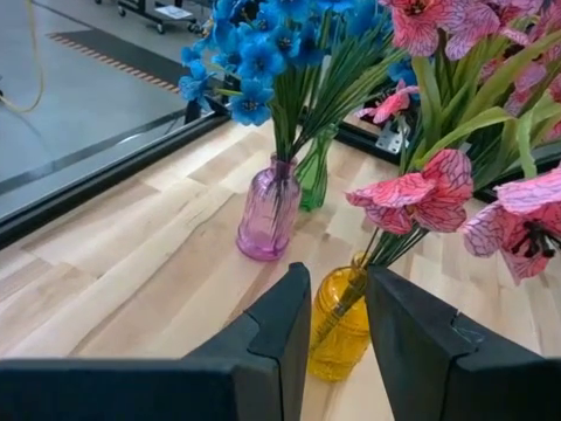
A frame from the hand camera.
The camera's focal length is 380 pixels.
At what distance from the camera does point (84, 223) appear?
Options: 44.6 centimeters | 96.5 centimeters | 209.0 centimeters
44.6 centimeters
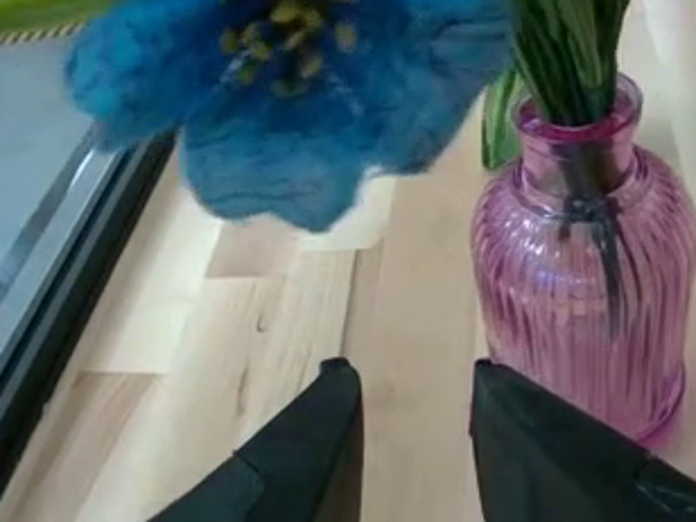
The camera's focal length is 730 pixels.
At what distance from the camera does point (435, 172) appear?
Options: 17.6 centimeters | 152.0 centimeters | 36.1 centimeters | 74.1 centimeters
36.1 centimeters
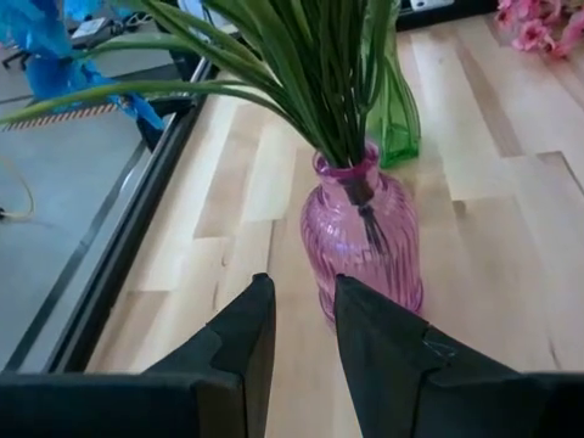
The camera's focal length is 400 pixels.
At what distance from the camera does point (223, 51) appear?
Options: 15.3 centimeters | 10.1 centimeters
15.3 centimeters
